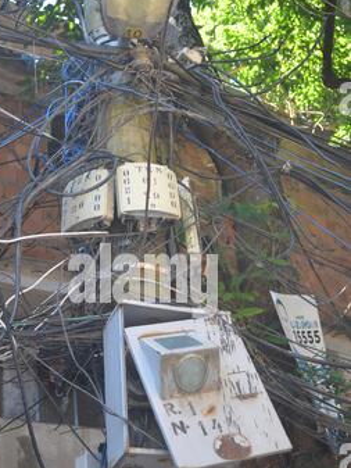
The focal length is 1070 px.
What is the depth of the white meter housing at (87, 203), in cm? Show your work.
Endpoints: (89, 170), (88, 230)
True size ≈ 26.8 cm
Size in pixels = √((89 − 88)² + (230 − 170)²) = 60 px
Depth = focal length × true size / size in pixels = 1070 × 26.8 / 60 = 477.9 cm
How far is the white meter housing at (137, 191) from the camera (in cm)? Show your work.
Endpoints: (115, 191), (179, 191)
True size ≈ 28.3 cm
Size in pixels = 179 − 115 = 64 px
Depth = focal length × true size / size in pixels = 1070 × 28.3 / 64 = 473.1 cm
